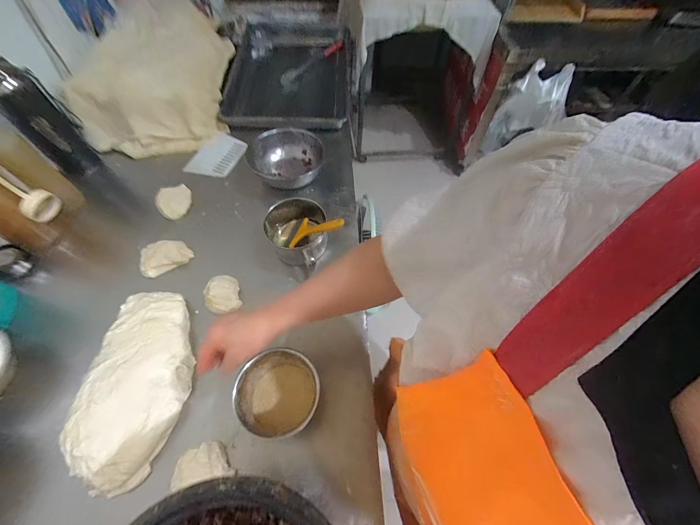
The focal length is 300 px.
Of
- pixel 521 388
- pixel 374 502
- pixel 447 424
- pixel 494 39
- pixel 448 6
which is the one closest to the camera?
pixel 521 388

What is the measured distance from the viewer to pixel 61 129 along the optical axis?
686 millimetres

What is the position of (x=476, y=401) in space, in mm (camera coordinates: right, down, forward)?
(92, 101, 219)

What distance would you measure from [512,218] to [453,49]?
4.363 ft

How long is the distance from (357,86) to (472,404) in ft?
4.883

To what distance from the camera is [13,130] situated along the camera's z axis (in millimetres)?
645

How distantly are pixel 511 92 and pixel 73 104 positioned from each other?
4.725 feet

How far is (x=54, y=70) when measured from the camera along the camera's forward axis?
775 mm

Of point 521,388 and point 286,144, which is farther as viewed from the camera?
point 286,144

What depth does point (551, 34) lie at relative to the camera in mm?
1072

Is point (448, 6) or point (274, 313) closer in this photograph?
point (274, 313)

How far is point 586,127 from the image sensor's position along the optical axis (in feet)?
0.593

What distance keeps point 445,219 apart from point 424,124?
5.212 feet

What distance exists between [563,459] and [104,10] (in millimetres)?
1422

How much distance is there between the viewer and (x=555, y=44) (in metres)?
1.085

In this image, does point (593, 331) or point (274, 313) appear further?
point (274, 313)

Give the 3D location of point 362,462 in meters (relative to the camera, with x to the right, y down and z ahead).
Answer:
(0.022, 0.341, 0.512)

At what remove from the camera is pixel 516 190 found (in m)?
0.196

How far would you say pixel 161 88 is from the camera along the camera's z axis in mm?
752

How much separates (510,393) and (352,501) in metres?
0.409

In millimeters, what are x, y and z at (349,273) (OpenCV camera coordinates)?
(0, 14, 402)

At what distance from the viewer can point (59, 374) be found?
64.5 centimetres

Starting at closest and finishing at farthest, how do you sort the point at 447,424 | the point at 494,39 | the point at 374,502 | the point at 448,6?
the point at 447,424 → the point at 374,502 → the point at 448,6 → the point at 494,39
